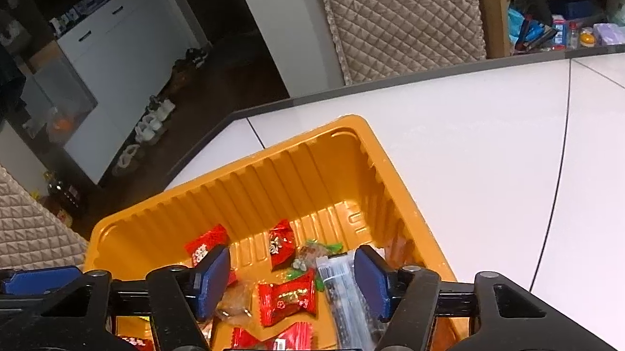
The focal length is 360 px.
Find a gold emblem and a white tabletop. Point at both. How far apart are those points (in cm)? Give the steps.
Gold emblem: pixel (286, 302), depth ≈ 24.1 cm
White tabletop: pixel (507, 181), depth ≈ 26.1 cm
Difference across the image ≈ 20.4 cm
Depth difference = 26.1 − 24.1 = 2.0 cm
Total distance = √(difference across the image² + depth difference²) = √(20.4² + 2.0²) = 20.5 cm
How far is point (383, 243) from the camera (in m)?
0.25
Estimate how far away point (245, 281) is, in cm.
28.2
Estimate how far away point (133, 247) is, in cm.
31.8
